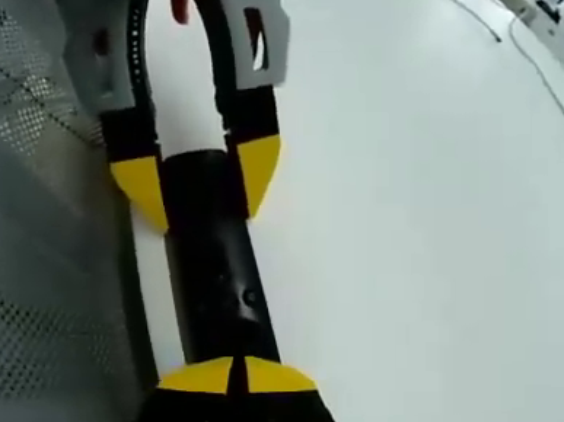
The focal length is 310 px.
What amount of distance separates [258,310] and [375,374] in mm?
79

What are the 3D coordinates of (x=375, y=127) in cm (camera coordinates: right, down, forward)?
(7.4, -6.4, 22.6)

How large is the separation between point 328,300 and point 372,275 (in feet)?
0.104

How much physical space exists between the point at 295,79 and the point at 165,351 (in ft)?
0.702

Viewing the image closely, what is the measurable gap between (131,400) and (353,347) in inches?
4.89

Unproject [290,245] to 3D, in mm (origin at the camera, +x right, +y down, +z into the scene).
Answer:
(5, 19, 174)

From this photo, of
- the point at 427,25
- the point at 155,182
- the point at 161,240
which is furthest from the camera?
the point at 427,25

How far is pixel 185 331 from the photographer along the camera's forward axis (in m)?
0.140

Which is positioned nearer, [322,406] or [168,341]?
[322,406]

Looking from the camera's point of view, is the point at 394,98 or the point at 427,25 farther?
the point at 427,25

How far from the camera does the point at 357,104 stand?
0.767 ft

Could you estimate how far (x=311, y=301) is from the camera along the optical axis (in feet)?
0.533

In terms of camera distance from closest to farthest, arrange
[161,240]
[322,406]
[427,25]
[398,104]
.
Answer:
1. [322,406]
2. [161,240]
3. [398,104]
4. [427,25]

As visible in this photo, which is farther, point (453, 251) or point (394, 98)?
point (394, 98)

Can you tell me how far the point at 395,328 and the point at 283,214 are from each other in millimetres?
96

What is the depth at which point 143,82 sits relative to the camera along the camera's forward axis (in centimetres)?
11.3

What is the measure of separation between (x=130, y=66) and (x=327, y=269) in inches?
5.65

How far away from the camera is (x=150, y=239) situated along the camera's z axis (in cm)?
16.0

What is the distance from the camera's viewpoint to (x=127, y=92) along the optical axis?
4.28 inches

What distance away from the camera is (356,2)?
1.079ft

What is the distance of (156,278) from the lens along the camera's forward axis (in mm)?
152

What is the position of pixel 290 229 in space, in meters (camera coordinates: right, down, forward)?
(0.005, 0.011, 0.178)

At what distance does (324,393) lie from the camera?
143 mm
